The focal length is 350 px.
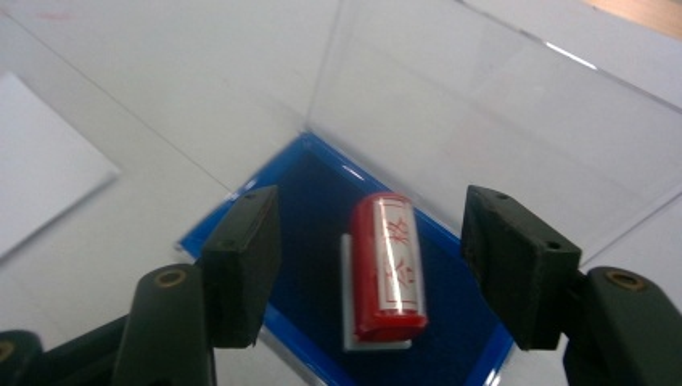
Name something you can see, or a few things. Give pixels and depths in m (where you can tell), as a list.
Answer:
- clear box (483, 103)
- red stamp (388, 269): 0.125 m

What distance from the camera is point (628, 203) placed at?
0.192 metres

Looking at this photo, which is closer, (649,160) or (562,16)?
(649,160)

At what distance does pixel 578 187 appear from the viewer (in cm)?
19.4

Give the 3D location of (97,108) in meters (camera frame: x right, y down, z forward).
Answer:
(-0.141, -0.050, 0.202)

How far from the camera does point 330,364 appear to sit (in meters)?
0.131

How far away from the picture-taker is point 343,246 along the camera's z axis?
152 millimetres

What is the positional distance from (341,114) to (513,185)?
105 millimetres

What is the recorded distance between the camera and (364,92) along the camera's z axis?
0.717 feet

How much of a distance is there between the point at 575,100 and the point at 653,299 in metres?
0.209

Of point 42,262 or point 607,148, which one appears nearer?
point 42,262

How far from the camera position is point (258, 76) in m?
0.220

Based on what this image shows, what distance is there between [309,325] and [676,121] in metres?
0.264

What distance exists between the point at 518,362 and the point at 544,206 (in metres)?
0.082

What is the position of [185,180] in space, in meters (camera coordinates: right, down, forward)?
(-0.080, -0.007, 0.182)

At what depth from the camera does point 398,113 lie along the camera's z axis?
212 mm

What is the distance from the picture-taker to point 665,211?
191 mm

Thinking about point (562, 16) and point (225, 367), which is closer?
point (225, 367)
